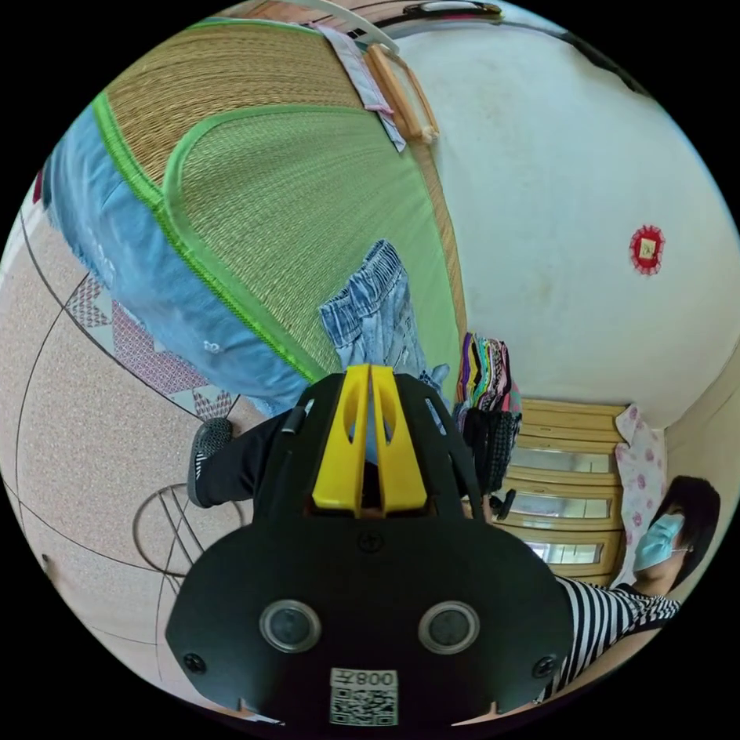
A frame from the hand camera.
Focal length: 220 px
Please give distance of the surface at (489, 324) from the surface at (394, 204). Report lengths in centimetres. Just the number. -> 110.3
Looking at this photo, would you say the surface at (228, 373) is nearer to the camera than the surface at (210, 337)? Answer yes or no. -> no
Depth estimate for the surface at (489, 324), please. Report lengths in centimetres. Just the number. -> 125.0
Where along the depth axis is the surface at (394, 204), counting from the camera? Report lengths in centimetres. Just the number. -> 39.7
From the camera, how far is the surface at (347, 211)? Report lengths in centimetres. Just the number. -> 27.7
How far from the camera would you say the surface at (336, 217) is? Report lengths in centimetres. Just the number. -> 25.9
Range to the surface at (539, 528)? Report lengths in centimetres. Just the number. -> 117.9
